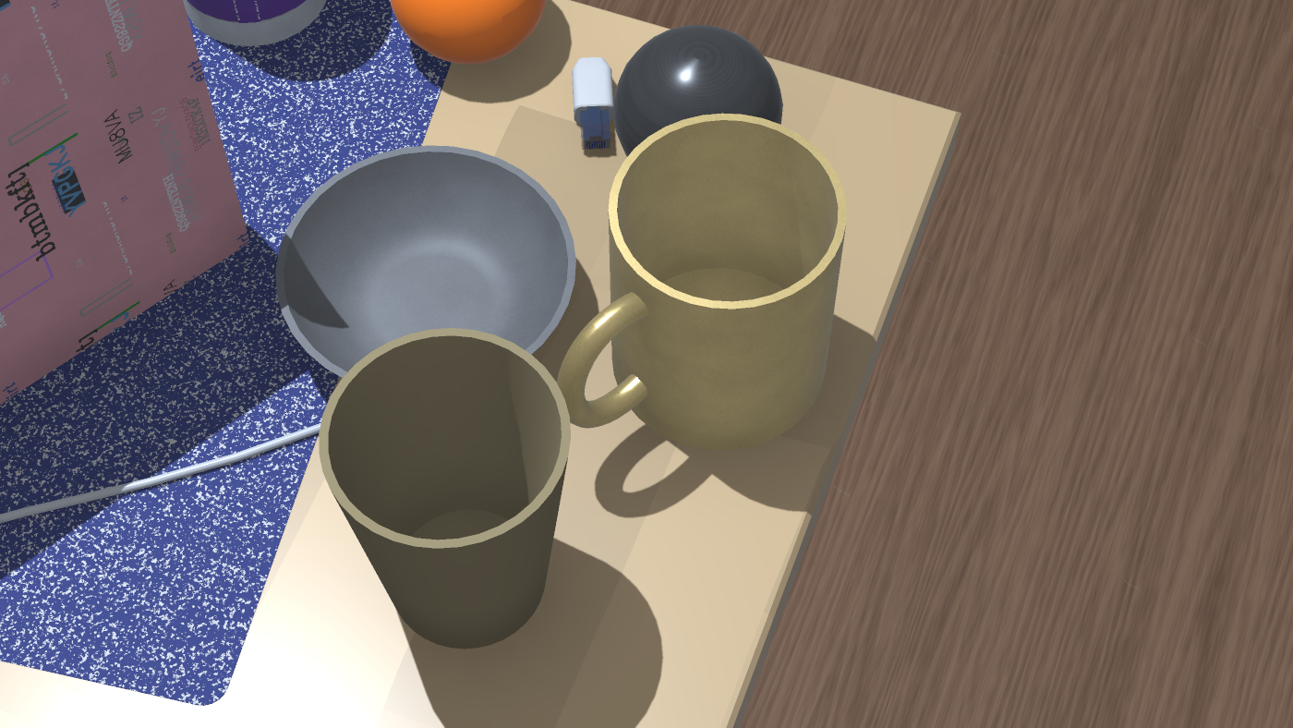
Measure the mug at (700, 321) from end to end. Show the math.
Actual span ≈ 12.6 cm
Endpoints: (679, 442), (738, 114)
Span in pixels = √((738 - 679)² + (442 - 114)²) = 333 px
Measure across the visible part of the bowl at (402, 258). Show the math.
Actual span ≈ 11.2 cm
Endpoints: (276, 274), (572, 238)
Span in pixels = √((572 - 276)² + (274 - 238)²) = 298 px
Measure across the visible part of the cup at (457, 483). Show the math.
Actual span ≈ 7.7 cm
Endpoints: (357, 539), (569, 422)
Span in pixels = √((569 - 357)² + (539 - 422)²) = 242 px
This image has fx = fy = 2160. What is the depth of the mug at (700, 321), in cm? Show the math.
Depth = focal length · actual span / span in pixels = 2160 · 12.6 / 333 = 81.7 cm
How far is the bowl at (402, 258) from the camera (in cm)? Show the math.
Depth = focal length · actual span / span in pixels = 2160 · 11.2 / 298 = 81.2 cm
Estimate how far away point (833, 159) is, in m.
0.88
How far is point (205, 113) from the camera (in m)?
0.78
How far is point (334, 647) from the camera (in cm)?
76.9
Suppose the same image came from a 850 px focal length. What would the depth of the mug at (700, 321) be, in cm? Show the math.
Depth = focal length · actual span / span in pixels = 850 · 12.6 / 333 = 32.2 cm
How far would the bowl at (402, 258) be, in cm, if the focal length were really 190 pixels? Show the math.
Depth = focal length · actual span / span in pixels = 190 · 11.2 / 298 = 7.1 cm
